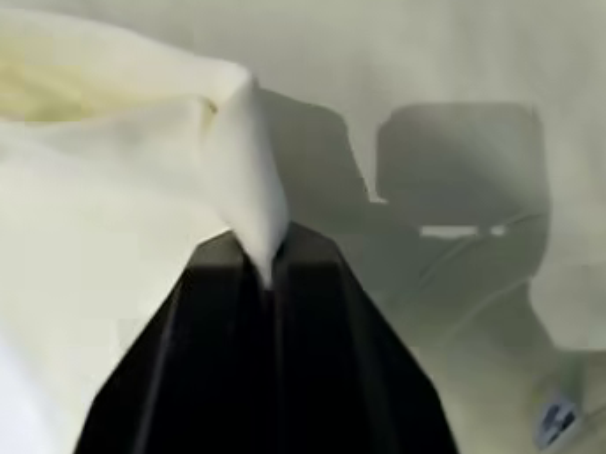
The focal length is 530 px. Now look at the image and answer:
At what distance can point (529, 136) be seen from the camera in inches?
5.76

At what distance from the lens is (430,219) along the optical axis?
0.145m

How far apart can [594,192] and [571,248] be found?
1.7 centimetres

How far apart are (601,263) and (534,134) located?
0.040 meters

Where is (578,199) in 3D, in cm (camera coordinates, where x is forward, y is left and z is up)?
(14.5, -7.6, 0.7)

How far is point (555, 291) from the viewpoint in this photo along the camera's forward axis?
0.477 feet

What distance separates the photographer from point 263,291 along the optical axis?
0.075 meters

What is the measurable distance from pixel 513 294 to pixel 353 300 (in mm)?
92

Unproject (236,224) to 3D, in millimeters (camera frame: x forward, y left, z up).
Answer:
(80, 10, 0)

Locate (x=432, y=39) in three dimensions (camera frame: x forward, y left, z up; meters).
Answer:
(0.154, -0.038, 0.054)

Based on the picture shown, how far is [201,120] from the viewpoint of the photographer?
9.5 centimetres

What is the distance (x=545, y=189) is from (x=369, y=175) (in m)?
0.049

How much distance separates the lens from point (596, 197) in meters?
0.145

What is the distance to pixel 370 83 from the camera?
15.2cm

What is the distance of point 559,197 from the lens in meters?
0.145

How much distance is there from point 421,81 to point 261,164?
0.086m

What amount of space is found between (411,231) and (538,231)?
1.40 inches

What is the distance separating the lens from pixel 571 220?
14.5cm
